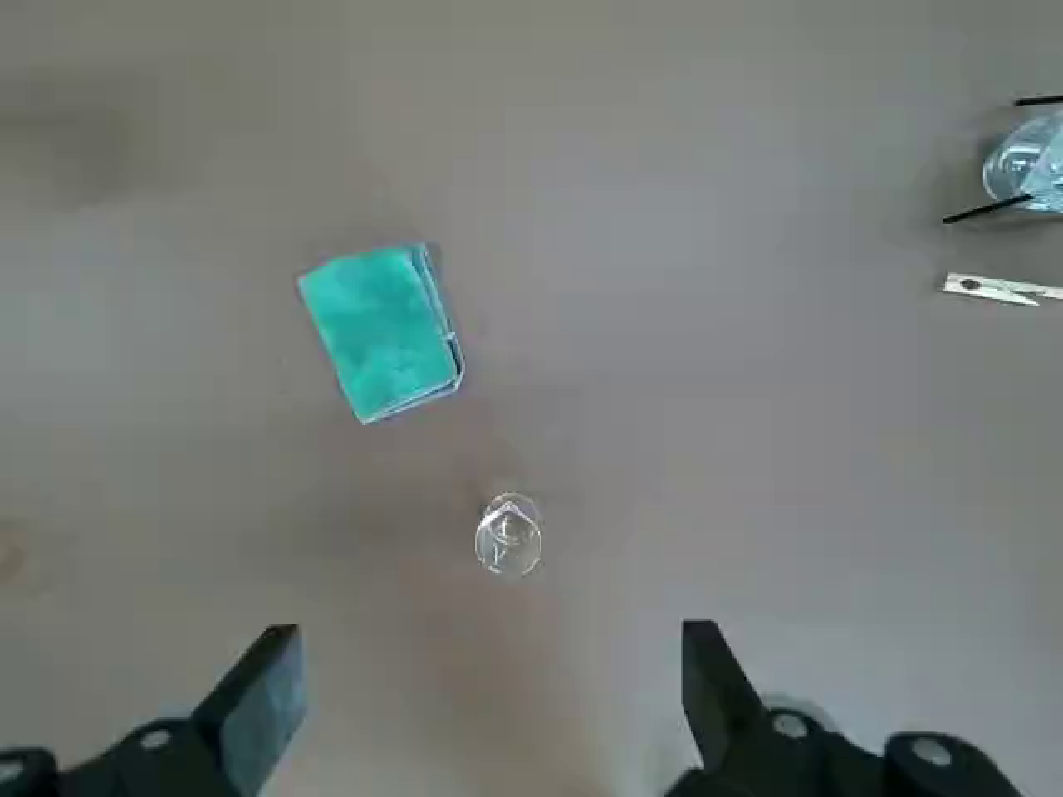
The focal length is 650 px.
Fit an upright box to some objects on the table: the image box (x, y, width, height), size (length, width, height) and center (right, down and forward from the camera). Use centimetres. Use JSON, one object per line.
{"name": "folded teal cloth", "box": [299, 244, 164, 179], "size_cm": [14.6, 11.6, 2.6], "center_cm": [-13.3, -6.1, 59.5]}

